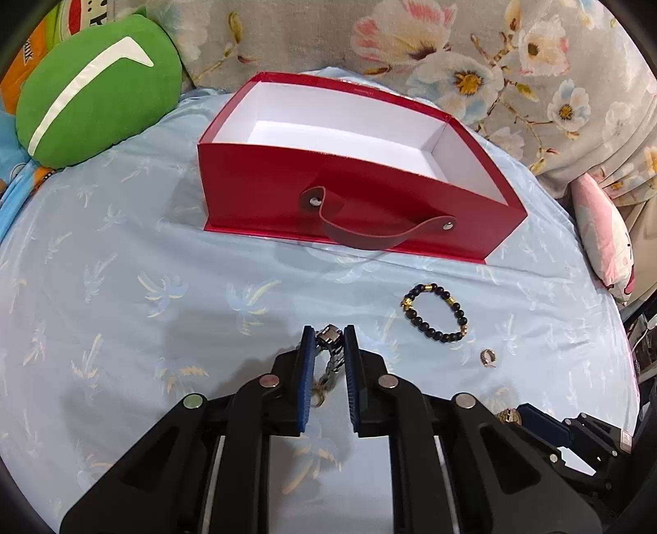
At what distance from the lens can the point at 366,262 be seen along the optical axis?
23.2 cm

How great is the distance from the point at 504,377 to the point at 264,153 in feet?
0.959

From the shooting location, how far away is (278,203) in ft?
0.664

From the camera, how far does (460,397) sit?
6.6 cm

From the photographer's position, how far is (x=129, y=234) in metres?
0.196

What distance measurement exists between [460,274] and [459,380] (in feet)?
0.395

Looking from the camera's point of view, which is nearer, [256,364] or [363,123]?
[256,364]

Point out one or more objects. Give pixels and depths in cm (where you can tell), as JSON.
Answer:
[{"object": "pink pillow", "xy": [604, 238]}, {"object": "green cushion", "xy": [95, 86]}, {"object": "open red box", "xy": [349, 193], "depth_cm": 19.5}, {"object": "silver watch", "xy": [329, 341], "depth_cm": 12.9}]

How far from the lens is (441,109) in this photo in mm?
446

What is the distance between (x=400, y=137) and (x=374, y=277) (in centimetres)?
29.7

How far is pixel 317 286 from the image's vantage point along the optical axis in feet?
0.685

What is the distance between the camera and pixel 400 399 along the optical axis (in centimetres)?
6.8

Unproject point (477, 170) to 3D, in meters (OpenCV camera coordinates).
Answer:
(0.212, -0.137, 0.296)

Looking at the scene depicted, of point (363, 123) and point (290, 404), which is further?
point (363, 123)

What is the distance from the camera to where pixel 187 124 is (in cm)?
31.5

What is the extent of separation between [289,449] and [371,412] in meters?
0.104

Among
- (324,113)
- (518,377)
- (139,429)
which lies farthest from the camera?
(324,113)

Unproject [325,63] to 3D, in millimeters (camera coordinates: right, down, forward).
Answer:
(-6, -399, 380)
